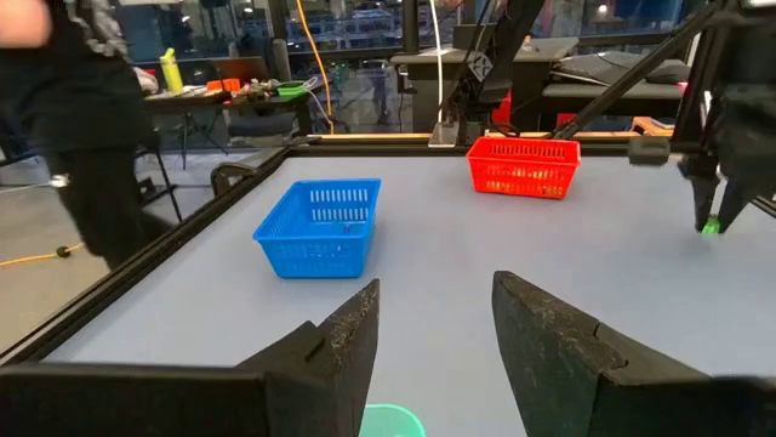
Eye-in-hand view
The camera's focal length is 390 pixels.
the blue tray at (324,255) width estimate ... 0.117 meters
